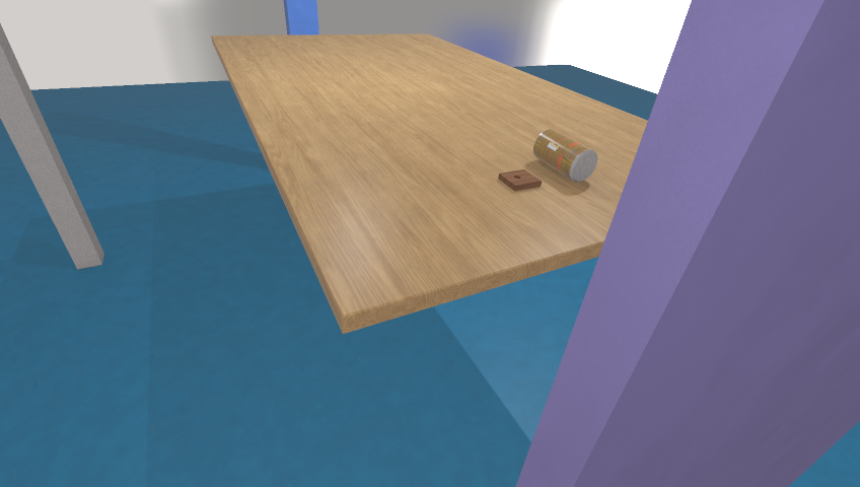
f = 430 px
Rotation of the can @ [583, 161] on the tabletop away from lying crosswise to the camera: 65°
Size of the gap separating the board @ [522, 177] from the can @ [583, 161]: 57 millimetres
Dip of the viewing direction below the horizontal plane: 34°
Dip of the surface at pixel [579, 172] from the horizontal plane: 90°
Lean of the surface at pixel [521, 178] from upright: 88°
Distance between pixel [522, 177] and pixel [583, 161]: 117 millimetres
